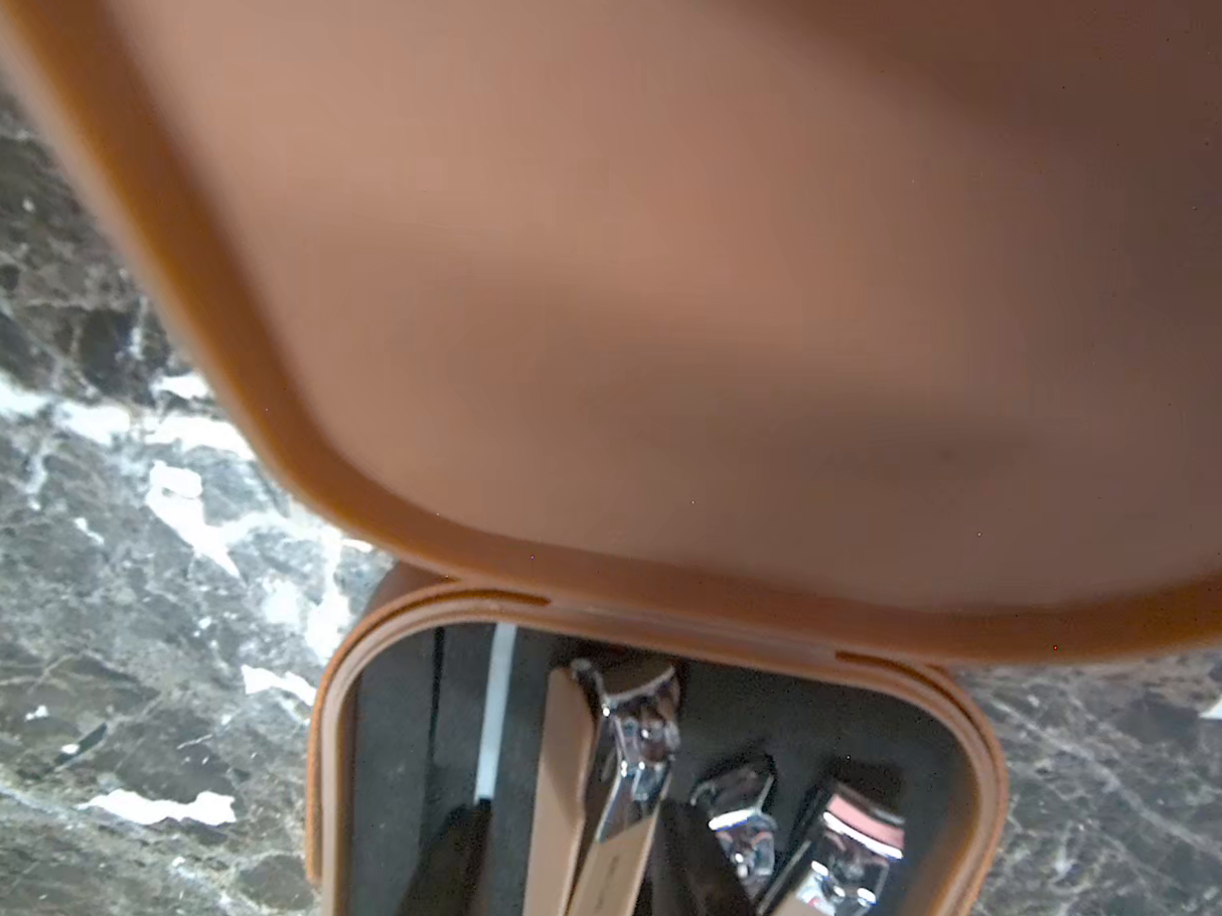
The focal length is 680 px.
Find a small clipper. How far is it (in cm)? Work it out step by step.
Position in the image: (849, 853)
Opposite edges: (788, 863), (869, 909)
Apparent span = √((869 - 788)² + (909 - 863)²) = 93 px
Real span ≈ 1.5 cm
Depth = focal length × real span / apparent span = 680 × 1.5 / 93 = 11.0 cm
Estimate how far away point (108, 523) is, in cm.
11.9
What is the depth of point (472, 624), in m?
0.10
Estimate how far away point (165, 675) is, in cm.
13.1
